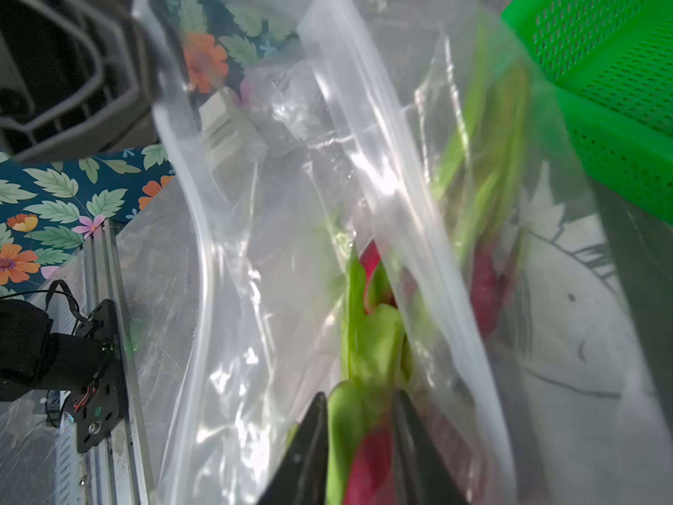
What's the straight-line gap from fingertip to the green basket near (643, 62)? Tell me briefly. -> Estimated at 15.5 inches.
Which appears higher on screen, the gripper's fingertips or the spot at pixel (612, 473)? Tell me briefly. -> The gripper's fingertips are higher in the camera image.
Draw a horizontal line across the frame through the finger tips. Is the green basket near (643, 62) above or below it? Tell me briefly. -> In the frame, the green basket near (643, 62) is above the finger tips.
